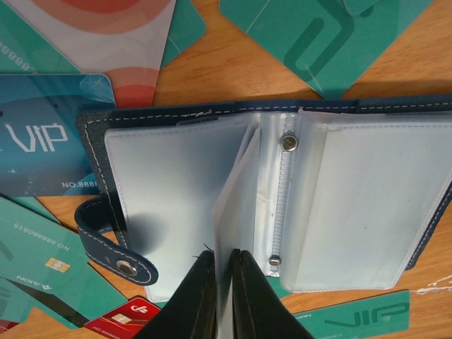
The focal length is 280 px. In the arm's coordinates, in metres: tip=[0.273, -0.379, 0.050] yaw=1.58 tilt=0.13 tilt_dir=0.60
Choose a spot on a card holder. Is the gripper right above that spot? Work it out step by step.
Card holder: pixel (323, 226)
Where the gripper would land: (225, 265)
Error right in the picture ≈ 0.045 m
Error up in the picture ≈ -0.006 m (measured parallel to the ground, though from here the point appears above the landing spot)
Picture right, in the arm's axes = (cos(yaw), sin(yaw)) = (cos(1.58), sin(1.58)) = (-0.009, 1.000)
Picture up, in the arm's axes = (-sin(yaw), cos(yaw)) = (-1.000, -0.009)
Move = error right × picture right + error up × picture up = 0.045 × (-0.009, 1.000) + (-0.006) × (-1.000, -0.009) = (0.006, 0.045) m
Goal = tip + move = (0.273, -0.379) + (0.006, 0.045) = (0.279, -0.334) m
Distance to move = √(0.006² + 0.045²) = 0.045 m
Lined up (within 0.02 m)? 0.045 ≥ 0.02, so no
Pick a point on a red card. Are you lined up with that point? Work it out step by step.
Red card: pixel (123, 321)
Where the gripper would land: (225, 265)
Error right in the picture ≈ -0.065 m
Error up in the picture ≈ -0.104 m
Picture right, in the arm's axes = (cos(yaw), sin(yaw)) = (cos(1.58), sin(1.58)) = (-0.009, 1.000)
Picture up, in the arm's axes = (-sin(yaw), cos(yaw)) = (-1.000, -0.009)
Move = error right × picture right + error up × picture up = -0.065 × (-0.009, 1.000) + (-0.104) × (-1.000, -0.009) = (0.105, -0.064) m
Goal = tip + move = (0.273, -0.379) + (0.105, -0.064) = (0.378, -0.443) m
Distance to move = √(0.105² + (-0.064)²) = 0.123 m
Lined up (within 0.02 m)? 0.123 ≥ 0.02, so no
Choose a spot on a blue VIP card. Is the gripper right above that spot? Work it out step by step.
Blue VIP card: pixel (44, 162)
Where the gripper would land: (225, 265)
Error right in the picture ≈ -0.071 m
Error up in the picture ≈ 0.022 m
Picture right, in the arm's axes = (cos(yaw), sin(yaw)) = (cos(1.58), sin(1.58)) = (-0.009, 1.000)
Picture up, in the arm's axes = (-sin(yaw), cos(yaw)) = (-1.000, -0.009)
Move = error right × picture right + error up × picture up = -0.071 × (-0.009, 1.000) + 0.022 × (-1.000, -0.009) = (-0.021, -0.071) m
Goal = tip + move = (0.273, -0.379) + (-0.021, -0.071) = (0.252, -0.450) m
Distance to move = √((-0.021)² + (-0.071)²) = 0.074 m
Lined up (within 0.02 m)? 0.074 ≥ 0.02, so no
